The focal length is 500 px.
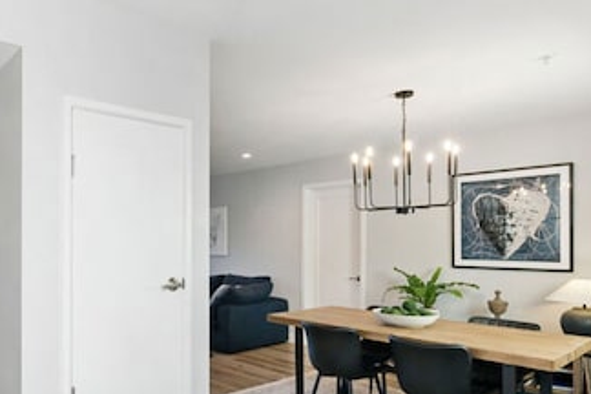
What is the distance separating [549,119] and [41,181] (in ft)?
14.4

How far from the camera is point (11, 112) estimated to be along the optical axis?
1901 mm

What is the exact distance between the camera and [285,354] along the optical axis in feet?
18.3

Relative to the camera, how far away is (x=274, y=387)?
4.31 m

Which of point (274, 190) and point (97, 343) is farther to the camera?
point (274, 190)

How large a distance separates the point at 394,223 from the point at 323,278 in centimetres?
127

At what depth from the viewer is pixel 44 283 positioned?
1.82m

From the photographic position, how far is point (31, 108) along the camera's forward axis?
183 centimetres

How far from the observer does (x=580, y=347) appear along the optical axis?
2899 millimetres

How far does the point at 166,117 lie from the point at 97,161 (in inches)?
17.0

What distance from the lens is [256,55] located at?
289 cm

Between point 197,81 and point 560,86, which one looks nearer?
point 197,81

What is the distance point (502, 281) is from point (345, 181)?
1926mm

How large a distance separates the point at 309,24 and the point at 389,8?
36 centimetres

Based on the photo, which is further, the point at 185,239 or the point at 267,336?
the point at 267,336

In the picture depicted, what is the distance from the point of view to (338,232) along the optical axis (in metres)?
6.32

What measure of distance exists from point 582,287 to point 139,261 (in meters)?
3.77

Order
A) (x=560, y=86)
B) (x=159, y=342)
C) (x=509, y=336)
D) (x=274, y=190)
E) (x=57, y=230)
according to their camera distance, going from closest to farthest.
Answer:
(x=57, y=230)
(x=159, y=342)
(x=509, y=336)
(x=560, y=86)
(x=274, y=190)

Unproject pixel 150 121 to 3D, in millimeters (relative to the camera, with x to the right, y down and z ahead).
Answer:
(-684, -353, 2249)

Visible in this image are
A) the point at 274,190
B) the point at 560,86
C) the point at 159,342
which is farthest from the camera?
the point at 274,190

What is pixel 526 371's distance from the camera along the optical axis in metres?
3.27

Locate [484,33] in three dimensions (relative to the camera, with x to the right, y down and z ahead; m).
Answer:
(0.91, -0.82, 2.85)

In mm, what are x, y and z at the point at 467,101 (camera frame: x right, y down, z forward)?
(1212, -694, 4113)
